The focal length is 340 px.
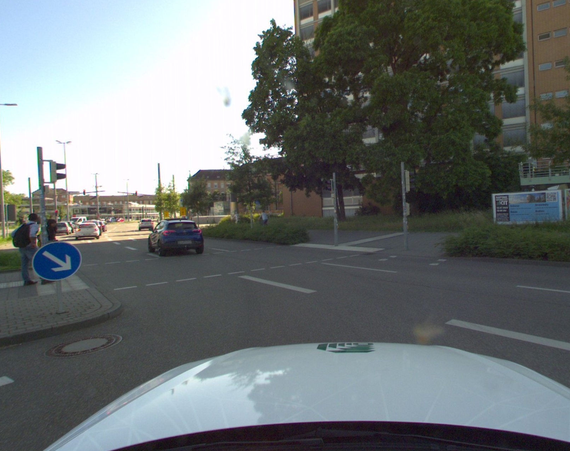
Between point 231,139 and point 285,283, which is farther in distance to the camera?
point 231,139

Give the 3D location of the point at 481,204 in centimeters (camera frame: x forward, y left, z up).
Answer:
(2482, -1542, 160)

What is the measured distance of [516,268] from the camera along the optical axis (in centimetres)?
820

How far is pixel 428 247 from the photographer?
13.4 meters

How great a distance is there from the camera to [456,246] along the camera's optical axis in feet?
34.5

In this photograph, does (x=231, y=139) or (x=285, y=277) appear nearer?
(x=285, y=277)

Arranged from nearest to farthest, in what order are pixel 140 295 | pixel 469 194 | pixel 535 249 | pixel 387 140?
1. pixel 140 295
2. pixel 535 249
3. pixel 387 140
4. pixel 469 194

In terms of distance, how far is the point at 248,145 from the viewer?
2359cm

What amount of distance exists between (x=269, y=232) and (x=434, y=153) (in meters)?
11.4

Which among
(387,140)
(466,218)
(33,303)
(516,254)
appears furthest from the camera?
(387,140)

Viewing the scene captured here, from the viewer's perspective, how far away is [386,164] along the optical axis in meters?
20.9

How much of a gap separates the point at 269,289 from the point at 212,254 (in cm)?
870

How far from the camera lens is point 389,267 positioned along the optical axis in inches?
383

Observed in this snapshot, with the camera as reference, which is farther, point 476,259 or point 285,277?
point 476,259

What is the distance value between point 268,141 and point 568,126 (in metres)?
26.0

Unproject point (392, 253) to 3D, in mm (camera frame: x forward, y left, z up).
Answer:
(12836, -4152, -1049)

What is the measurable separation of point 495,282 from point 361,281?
2.94 m

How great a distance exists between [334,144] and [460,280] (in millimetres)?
15727

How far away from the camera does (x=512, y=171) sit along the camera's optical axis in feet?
79.3

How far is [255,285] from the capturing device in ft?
26.7

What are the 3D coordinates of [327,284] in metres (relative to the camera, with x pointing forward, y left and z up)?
(7.76, -0.99, -1.30)

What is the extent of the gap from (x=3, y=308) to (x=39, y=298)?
703 mm

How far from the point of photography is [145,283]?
9.17 meters
